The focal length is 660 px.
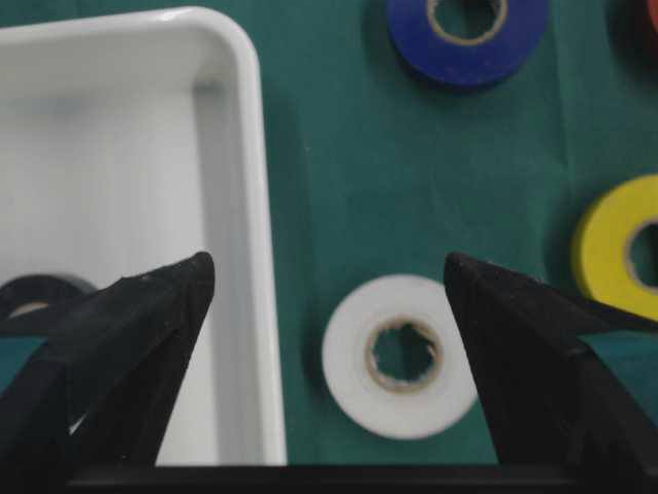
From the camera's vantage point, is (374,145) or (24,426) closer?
(24,426)

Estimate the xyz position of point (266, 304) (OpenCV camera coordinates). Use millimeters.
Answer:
(-28, 26, 293)

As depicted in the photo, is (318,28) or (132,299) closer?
(132,299)

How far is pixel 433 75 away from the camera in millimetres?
312

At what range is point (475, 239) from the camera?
1.071 ft

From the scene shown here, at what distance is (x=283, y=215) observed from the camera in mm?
334

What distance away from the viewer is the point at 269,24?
0.337 m

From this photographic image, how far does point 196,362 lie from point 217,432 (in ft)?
0.121

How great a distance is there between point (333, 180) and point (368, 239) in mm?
35

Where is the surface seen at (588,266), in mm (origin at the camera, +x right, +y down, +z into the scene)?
(119, 9, 302)

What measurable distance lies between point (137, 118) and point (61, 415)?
0.274 m

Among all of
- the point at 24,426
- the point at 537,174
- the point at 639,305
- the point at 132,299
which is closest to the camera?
the point at 24,426

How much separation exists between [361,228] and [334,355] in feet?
0.214

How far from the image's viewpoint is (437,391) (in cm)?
30.6

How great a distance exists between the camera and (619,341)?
10.0 centimetres

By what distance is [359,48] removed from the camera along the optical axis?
13.13 inches

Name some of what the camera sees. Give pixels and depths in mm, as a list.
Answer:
- white tape roll (404, 355): 326 mm

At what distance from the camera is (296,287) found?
1.092 ft
